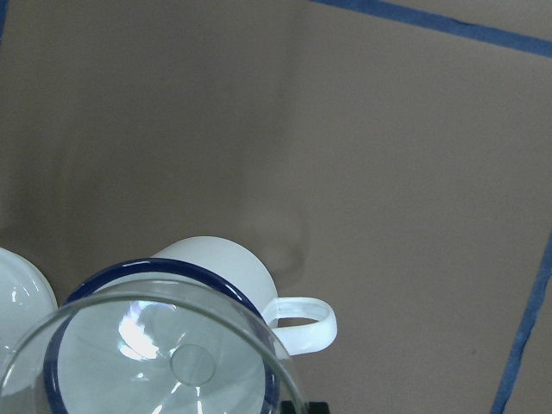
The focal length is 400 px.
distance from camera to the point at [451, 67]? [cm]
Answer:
Roughly 25.4 cm.
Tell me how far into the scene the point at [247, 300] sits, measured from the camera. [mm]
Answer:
Roughly 181 mm.
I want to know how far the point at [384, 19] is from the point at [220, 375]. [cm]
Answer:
Roughly 22.9 cm.
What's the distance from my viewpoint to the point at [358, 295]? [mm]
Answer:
Roughly 275 mm.
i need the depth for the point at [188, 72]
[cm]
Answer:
Roughly 26.6 cm.
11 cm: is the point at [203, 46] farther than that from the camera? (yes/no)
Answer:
Yes.
